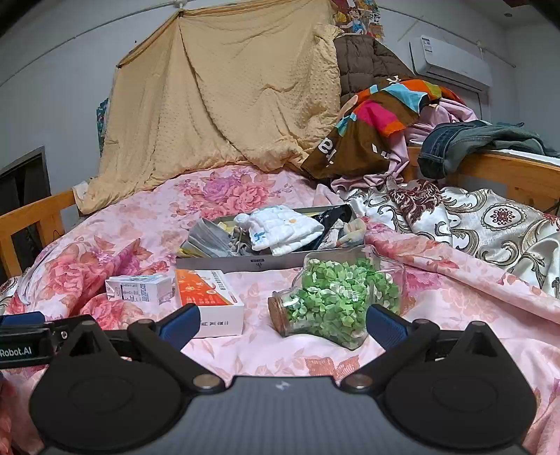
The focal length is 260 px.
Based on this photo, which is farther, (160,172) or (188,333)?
(160,172)

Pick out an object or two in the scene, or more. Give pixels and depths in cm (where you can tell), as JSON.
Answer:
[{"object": "glass jar", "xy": [336, 301]}, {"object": "wooden bed rail", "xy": [508, 175]}, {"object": "colourful brown garment", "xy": [378, 130], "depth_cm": 67.8}]

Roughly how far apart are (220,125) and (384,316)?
1110mm

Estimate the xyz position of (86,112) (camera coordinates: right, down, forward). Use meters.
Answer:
(-1.192, -0.791, 1.081)

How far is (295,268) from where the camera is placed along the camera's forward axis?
42.6 centimetres

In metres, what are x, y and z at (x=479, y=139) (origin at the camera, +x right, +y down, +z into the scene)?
(0.408, -0.215, 0.394)

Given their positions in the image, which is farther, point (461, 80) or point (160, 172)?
point (461, 80)

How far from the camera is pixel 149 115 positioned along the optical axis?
1.050m

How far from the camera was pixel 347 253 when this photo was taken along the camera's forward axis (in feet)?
1.322

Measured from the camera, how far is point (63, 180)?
1168mm

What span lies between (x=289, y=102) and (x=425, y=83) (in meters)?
0.627

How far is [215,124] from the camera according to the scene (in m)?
1.039

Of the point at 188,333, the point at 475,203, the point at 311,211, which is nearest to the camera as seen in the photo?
the point at 188,333

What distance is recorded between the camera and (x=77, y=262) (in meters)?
0.374

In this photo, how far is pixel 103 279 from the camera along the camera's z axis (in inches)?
14.33

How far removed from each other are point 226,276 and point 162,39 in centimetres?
145.8

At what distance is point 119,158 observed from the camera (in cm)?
102.3

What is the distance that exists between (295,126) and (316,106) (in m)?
0.159
